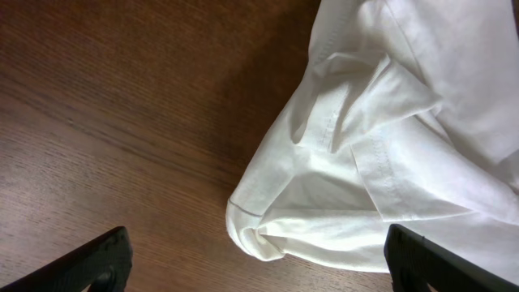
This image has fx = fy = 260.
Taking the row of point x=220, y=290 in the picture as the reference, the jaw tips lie above it.
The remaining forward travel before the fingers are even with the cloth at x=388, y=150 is 79 mm.
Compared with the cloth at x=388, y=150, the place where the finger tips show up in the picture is lower.
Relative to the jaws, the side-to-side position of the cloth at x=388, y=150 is 82 mm right.
